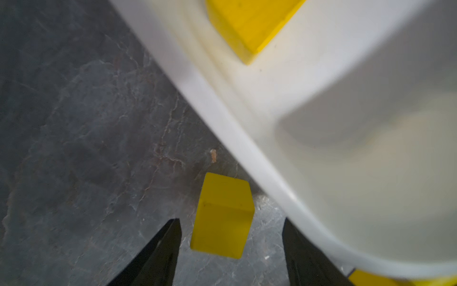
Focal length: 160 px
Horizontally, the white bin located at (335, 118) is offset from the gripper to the right.
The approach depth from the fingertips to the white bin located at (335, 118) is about 2.9 cm.
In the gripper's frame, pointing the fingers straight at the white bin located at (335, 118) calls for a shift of 6.3 cm right and 5.5 cm up.
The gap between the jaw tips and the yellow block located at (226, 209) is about 2.3 cm.
